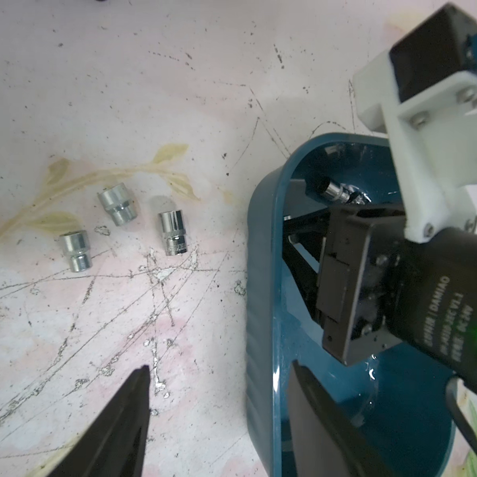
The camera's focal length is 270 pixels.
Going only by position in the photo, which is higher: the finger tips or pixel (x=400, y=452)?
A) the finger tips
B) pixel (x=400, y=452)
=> A
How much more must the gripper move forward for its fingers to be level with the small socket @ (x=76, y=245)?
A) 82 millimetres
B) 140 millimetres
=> A
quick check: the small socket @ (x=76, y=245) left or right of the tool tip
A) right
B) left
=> B
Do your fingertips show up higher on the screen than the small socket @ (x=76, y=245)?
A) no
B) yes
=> A
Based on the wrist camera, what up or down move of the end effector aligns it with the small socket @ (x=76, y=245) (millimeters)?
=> Up by 6 millimetres
